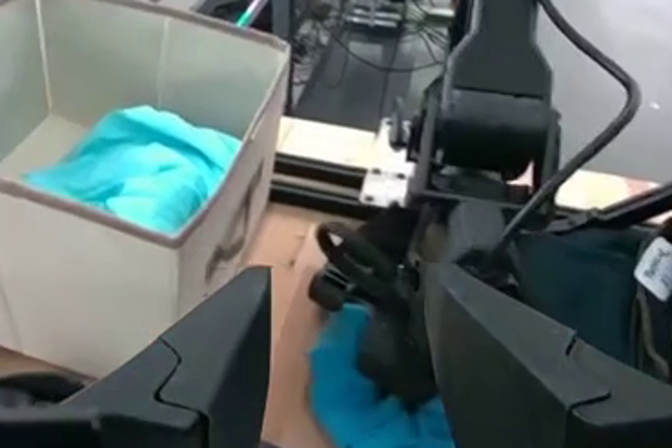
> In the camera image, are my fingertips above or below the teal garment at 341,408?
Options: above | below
above
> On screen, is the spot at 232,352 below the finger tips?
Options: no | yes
yes
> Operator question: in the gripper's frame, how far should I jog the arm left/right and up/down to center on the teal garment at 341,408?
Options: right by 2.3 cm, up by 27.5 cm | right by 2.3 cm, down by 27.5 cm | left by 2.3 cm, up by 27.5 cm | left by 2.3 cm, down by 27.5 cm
right by 2.3 cm, down by 27.5 cm
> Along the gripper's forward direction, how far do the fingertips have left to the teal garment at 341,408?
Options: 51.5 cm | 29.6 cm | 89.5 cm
29.6 cm
